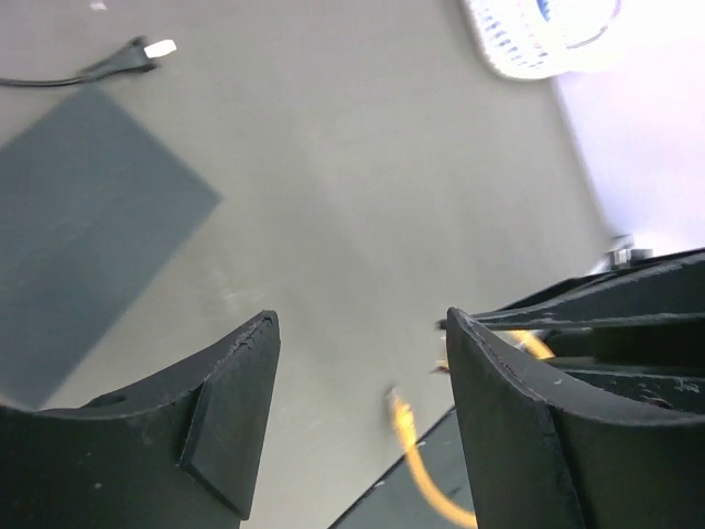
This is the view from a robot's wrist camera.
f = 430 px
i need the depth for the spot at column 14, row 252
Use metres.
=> 0.216 m
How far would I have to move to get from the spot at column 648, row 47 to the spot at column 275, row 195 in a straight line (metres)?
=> 0.576 m
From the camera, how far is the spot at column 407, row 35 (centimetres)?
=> 46.0 cm
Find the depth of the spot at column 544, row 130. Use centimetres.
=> 60.2 cm
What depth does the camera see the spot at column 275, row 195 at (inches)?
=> 13.3 in
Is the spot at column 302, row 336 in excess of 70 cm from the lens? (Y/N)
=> N
